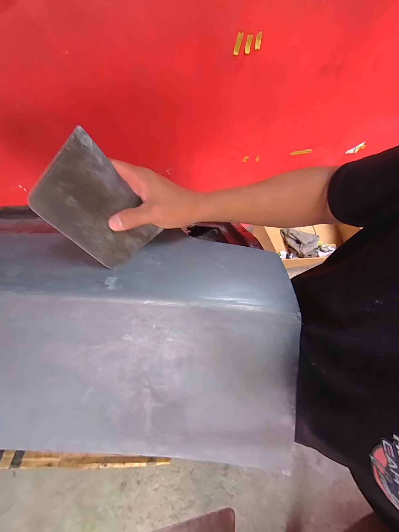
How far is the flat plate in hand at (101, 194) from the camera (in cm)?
23.9
